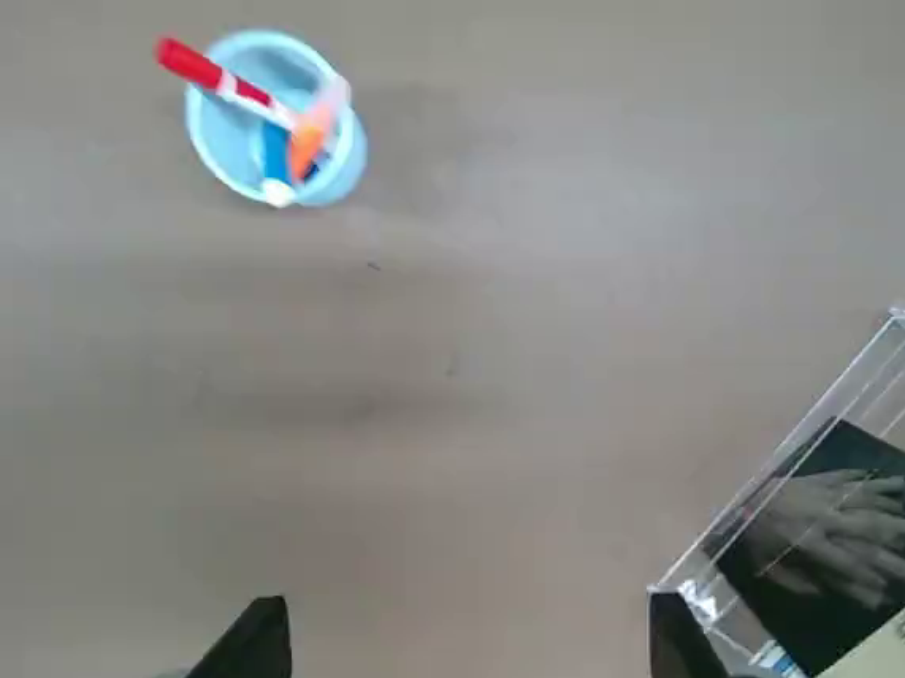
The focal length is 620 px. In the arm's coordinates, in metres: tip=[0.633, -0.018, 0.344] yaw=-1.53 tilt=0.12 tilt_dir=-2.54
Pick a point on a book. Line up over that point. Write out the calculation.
Book: pixel (864, 539)
Where the gripper would land: (473, 360)
Offset right in the picture ~ 0.271 m
Offset up in the picture ~ -0.113 m
Picture right, in the arm's axes = (cos(yaw), sin(yaw)) = (cos(-1.53), sin(-1.53)) = (0.041, -0.999)
Picture up, in the arm's axes = (-sin(yaw), cos(yaw)) = (0.999, 0.041)
Move = offset right * picture right + offset up * picture up = 0.271 * (0.041, -0.999) + (-0.113) * (0.999, 0.041) = (-0.102, -0.275) m
Target = tip + move = (0.633, -0.018) + (-0.102, -0.275) = (0.531, -0.293) m
Distance to move = sqrt((-0.102)**2 + (-0.275)**2) = 0.293 m
Lined up to begin with (within 0.02 m)? 0.293 >= 0.02, so no
